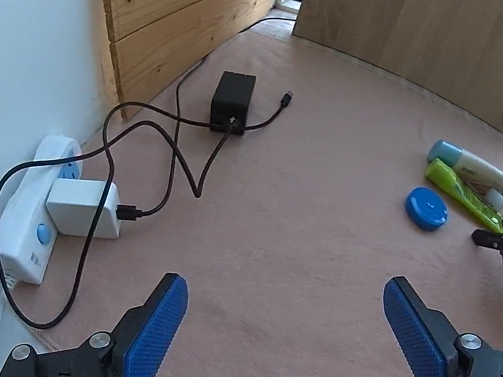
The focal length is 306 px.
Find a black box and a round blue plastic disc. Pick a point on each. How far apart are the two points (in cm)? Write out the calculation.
Black box: pixel (233, 102), depth ≈ 28.7 cm
Round blue plastic disc: pixel (427, 208), depth ≈ 29.7 cm
Gap in the image plane ≈ 22.5 cm
Depth gap = 29.7 - 28.7 = 1.0 cm
Straight-line distance = √(gap in the image plane² + depth gap²) = √(22.5² + 1.0²) = 22.5 cm
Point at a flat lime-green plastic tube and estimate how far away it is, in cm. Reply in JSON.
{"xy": [465, 196], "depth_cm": 32.4}
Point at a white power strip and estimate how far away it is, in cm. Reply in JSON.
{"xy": [31, 213], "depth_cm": 16.0}
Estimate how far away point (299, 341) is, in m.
0.20
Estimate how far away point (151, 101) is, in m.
0.32
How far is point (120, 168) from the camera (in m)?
0.26
